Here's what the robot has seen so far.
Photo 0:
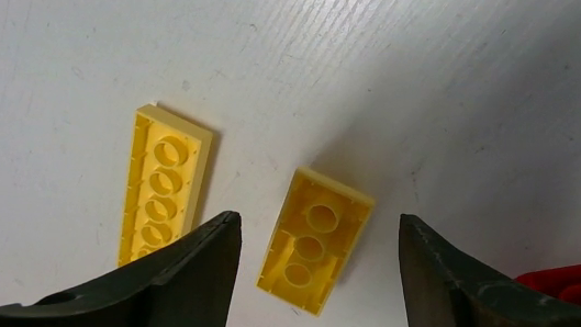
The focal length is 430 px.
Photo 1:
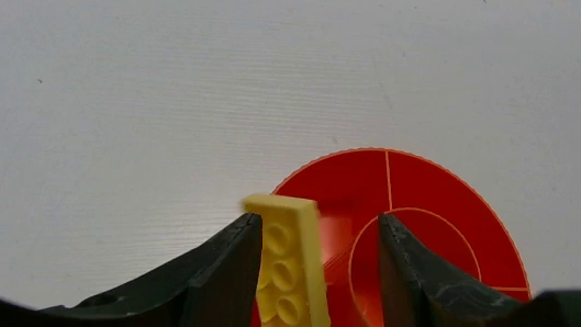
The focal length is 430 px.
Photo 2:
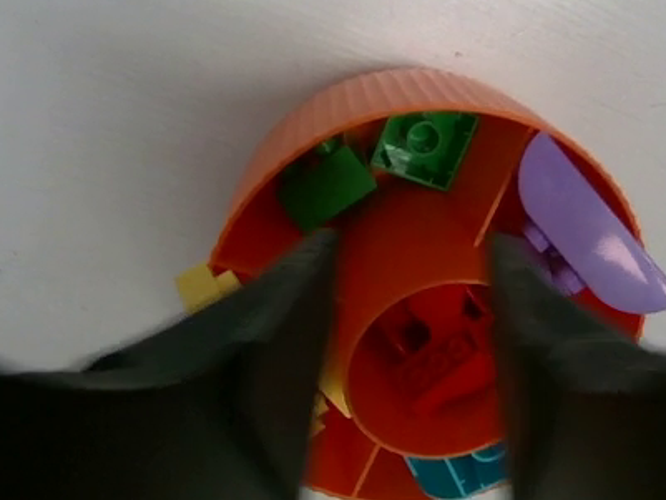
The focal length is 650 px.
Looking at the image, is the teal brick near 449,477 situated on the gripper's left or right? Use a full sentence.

With the gripper as reference, the teal brick near 449,477 sits to the right.

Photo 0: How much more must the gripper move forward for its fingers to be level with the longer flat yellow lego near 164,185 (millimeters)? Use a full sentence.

Moving straight along its axis, the tool tip reaches the level of the longer flat yellow lego near 164,185 after 39 millimeters.

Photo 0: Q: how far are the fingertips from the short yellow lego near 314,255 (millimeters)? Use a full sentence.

From the end effector fingertips to the short yellow lego near 314,255 it is 32 millimeters.

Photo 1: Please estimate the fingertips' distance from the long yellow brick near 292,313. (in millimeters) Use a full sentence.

The gap between the jaw tips and the long yellow brick near 292,313 is about 36 millimeters.

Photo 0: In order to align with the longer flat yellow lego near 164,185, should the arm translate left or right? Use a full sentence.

With respect to the fingers, the longer flat yellow lego near 164,185 is located on the left.

